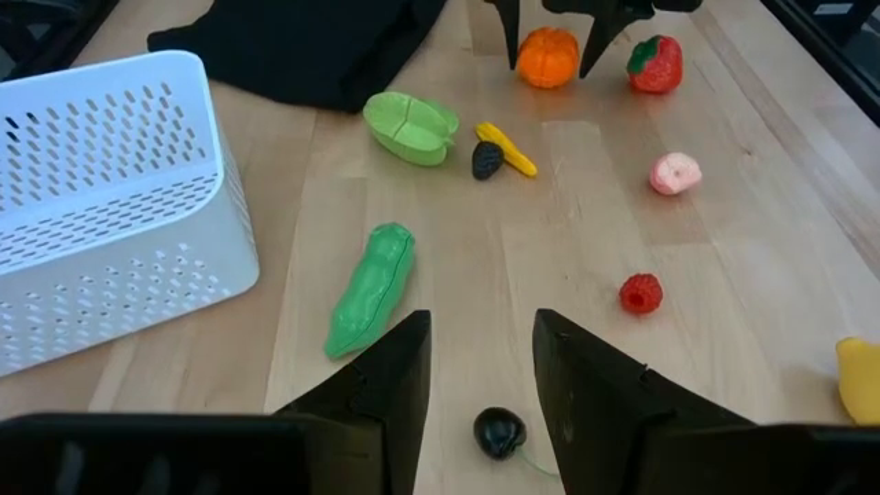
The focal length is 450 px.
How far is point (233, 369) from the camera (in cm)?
24.5
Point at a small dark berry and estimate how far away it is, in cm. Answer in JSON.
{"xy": [501, 432], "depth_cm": 20.8}
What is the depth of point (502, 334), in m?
0.258
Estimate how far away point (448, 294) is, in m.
0.274
